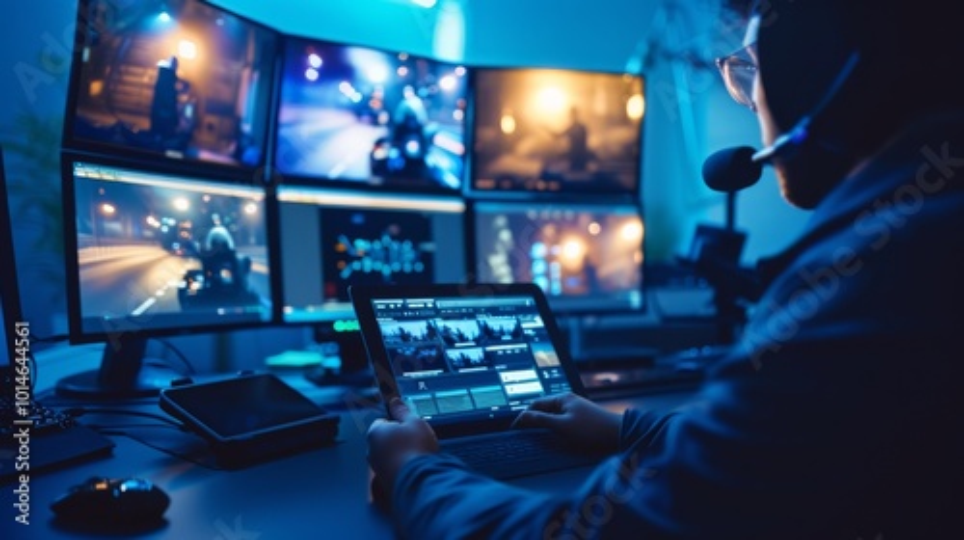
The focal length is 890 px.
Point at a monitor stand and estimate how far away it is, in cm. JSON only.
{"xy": [118, 375], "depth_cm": 157.6}
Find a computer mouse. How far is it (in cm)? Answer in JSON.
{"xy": [112, 506], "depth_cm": 98.3}
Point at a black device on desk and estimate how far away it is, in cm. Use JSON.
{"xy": [249, 417], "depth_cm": 127.7}
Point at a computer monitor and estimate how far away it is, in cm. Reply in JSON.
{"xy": [157, 263], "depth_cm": 152.6}
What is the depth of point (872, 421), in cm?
79.5
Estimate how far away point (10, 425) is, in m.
1.197
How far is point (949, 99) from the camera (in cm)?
86.6
